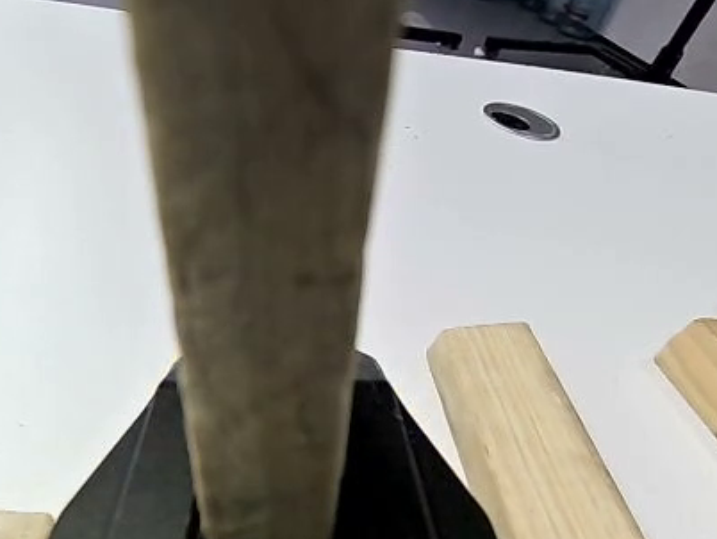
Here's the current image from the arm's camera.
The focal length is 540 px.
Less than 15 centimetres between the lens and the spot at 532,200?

No

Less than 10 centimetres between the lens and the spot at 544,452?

No

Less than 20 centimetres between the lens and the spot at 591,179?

No

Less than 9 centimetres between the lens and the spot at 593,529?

No

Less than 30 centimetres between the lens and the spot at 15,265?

Yes

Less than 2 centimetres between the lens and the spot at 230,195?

No

